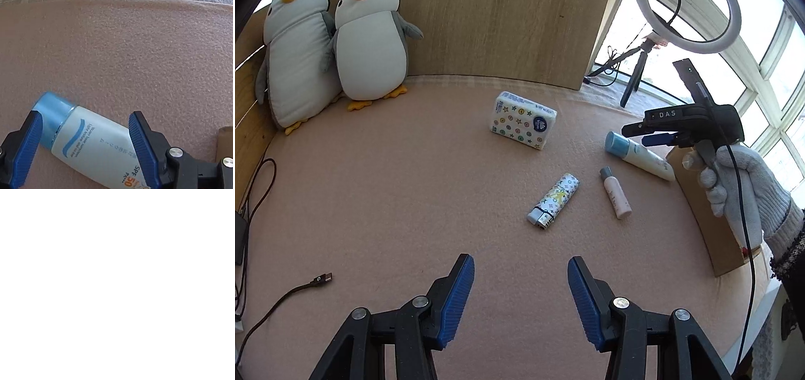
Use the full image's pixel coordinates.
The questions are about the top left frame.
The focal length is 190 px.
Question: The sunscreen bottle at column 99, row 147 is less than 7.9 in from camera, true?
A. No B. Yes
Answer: B

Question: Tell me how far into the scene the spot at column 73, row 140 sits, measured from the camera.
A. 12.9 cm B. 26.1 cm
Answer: A

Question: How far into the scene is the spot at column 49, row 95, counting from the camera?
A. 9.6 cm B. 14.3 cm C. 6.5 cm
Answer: B

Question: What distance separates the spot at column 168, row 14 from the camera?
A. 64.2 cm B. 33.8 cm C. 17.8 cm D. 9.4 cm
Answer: C

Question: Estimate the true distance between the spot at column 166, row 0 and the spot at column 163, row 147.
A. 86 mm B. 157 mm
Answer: B

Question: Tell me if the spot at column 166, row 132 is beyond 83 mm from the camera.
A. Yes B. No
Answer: A

